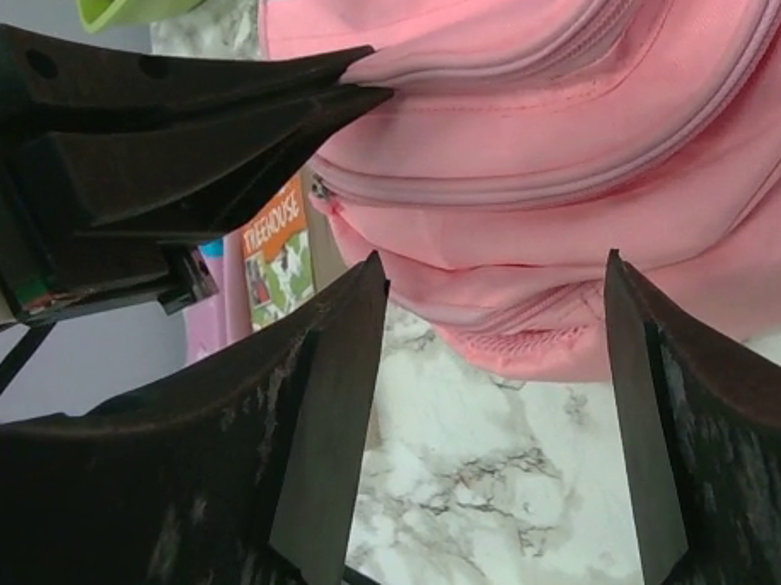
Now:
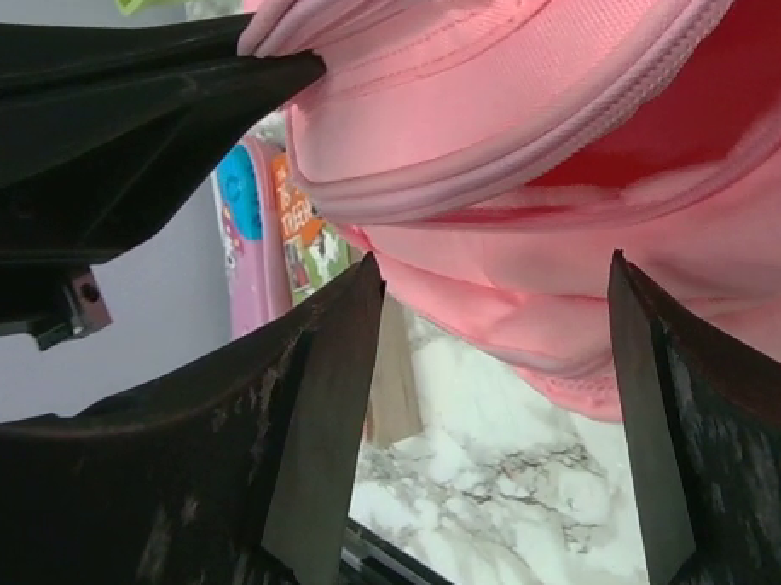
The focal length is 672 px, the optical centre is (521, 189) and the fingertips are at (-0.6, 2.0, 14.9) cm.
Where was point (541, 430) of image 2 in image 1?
[499, 436]
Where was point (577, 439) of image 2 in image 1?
[533, 442]
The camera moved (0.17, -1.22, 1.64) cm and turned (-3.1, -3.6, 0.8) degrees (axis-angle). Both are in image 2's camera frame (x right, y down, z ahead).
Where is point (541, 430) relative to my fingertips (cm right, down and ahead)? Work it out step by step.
Same point in image 1: (499, 436)
Lens distortion: small
Corrected for the turn = (499, 436) rotated by (3.1, 3.6, -0.8) degrees = (544, 395)
Shift in y = 395 - 430 = -35 px
Pixels from centre = 395 - 189 = 206 px
Depth = (focal length · move down - pixels from centre · move ahead) / shift = (672 · (-1.22) - 206 · 1.64) / (-35) = (-819.84 - 337.84) / (-35) = -1157.68 / (-35) = 33.1 cm
Right of the camera = (x - centre x) · depth / focal length = (541 - 521) · 33.1 / 672 = 1.0 cm
Down from the camera = (y - centre y) · depth / focal length = (430 - 189) · 33.1 / 672 = 11.9 cm
Offset = (right, down, depth) - fingertips = (1.0, 11.9, 33.1) - (-0.6, 2.0, 14.9) = (1.6, 9.9, 18.2) cm
Between the fingers? no
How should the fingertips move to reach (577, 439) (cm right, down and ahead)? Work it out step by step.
Same point in image 1: (533, 442)
Lens distortion: small
Corrected for the turn = (533, 442) rotated by (3.1, 3.6, -0.8) degrees = (578, 402)
Shift in y = 402 - 439 = -37 px
Pixels from centre = 402 - 189 = 213 px
Depth = (focal length · move down - pixels from centre · move ahead) / shift = (672 · (-1.22) - 213 · 1.64) / (-37) = (-819.84 - 349.32) / (-37) = -1169.16 / (-37) = 31.6 cm
Right of the camera = (x - centre x) · depth / focal length = (577 - 521) · 31.6 / 672 = 2.6 cm
Down from the camera = (y - centre y) · depth / focal length = (439 - 189) · 31.6 / 672 = 11.8 cm
Offset = (right, down, depth) - fingertips = (2.6, 11.8, 31.6) - (-0.6, 2.0, 14.9) = (3.2, 9.8, 16.7) cm
Between the fingers? no
